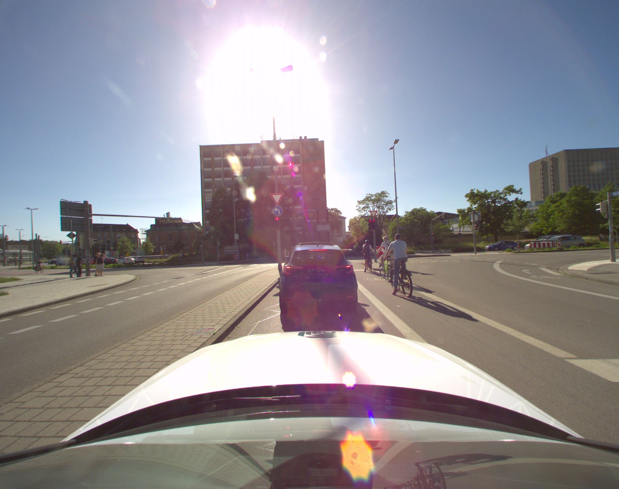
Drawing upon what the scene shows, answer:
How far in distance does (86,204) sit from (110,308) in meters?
19.0

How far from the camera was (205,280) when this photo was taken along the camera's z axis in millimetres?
11426

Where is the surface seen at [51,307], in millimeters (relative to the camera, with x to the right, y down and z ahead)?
(-8207, 1986, 7261)

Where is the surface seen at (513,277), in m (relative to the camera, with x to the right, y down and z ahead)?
(8.13, 1.39, 9.45)

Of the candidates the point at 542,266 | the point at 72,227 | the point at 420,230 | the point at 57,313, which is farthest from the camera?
the point at 420,230

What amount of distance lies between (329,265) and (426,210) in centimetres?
4729

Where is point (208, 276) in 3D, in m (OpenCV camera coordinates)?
(-6.18, 1.92, 13.58)

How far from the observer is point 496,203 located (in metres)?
47.3

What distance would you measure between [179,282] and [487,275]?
14.2 meters

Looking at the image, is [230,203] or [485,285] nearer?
[485,285]

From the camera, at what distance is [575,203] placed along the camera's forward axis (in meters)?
45.9

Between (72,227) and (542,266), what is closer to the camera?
(542,266)

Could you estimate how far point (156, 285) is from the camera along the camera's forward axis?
10796 millimetres

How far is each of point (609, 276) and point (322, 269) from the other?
11003 mm

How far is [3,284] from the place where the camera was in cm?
1544

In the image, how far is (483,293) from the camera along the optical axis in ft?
22.5

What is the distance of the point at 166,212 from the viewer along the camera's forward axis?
27013mm

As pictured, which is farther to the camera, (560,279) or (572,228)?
(572,228)

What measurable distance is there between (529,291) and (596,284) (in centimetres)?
284

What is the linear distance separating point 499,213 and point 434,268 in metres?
39.8

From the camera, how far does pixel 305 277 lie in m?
4.99

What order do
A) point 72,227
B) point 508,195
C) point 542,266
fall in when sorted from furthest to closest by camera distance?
point 508,195 → point 72,227 → point 542,266

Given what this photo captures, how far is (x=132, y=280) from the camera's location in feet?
44.9
